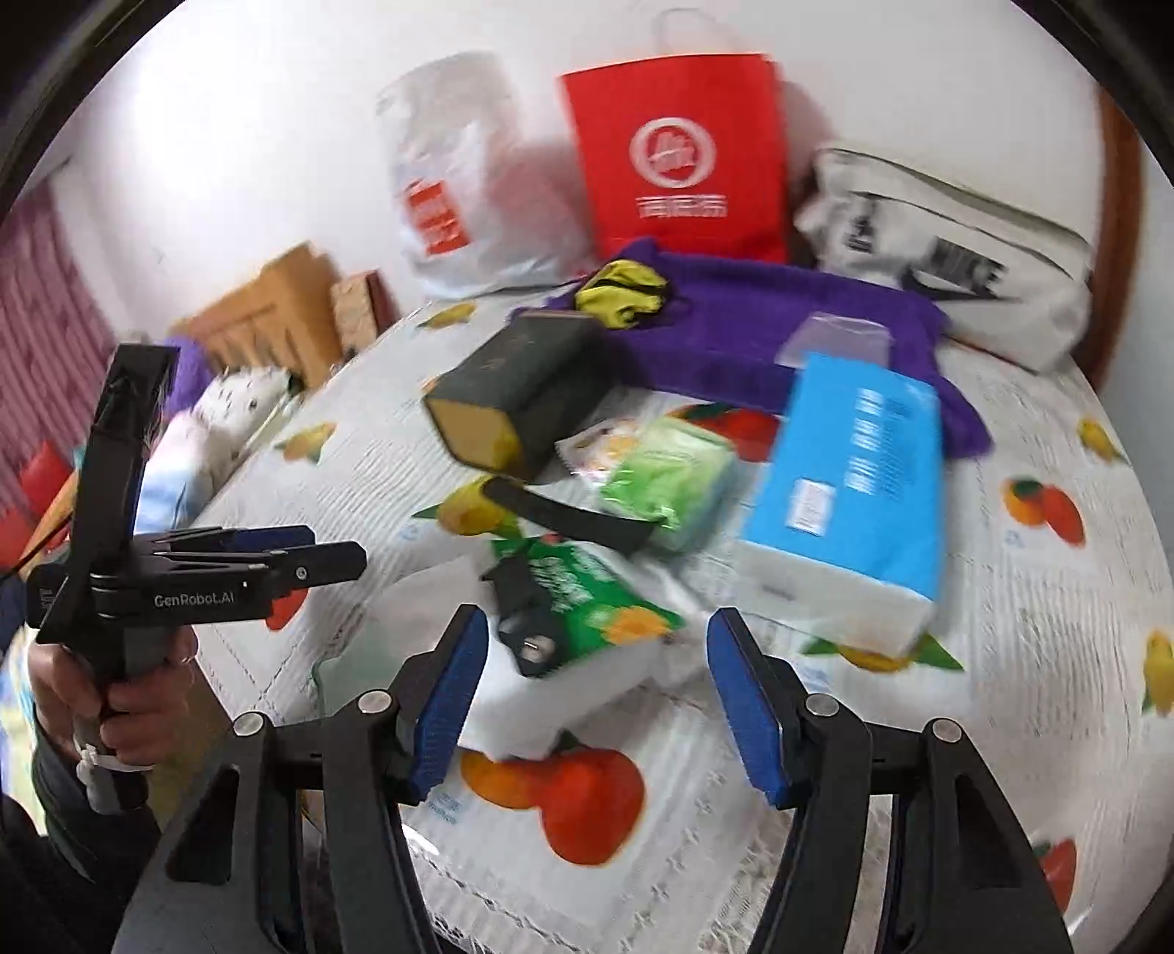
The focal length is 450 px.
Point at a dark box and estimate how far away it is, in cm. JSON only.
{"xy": [519, 395], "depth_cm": 25.7}
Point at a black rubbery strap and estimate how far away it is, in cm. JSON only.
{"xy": [621, 534], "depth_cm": 23.0}
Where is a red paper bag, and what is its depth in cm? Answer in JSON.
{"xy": [682, 157], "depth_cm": 37.5}
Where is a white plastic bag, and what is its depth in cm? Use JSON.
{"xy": [483, 220], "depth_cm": 43.4}
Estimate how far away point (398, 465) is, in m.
0.34
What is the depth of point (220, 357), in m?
1.20
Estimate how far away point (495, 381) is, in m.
0.27
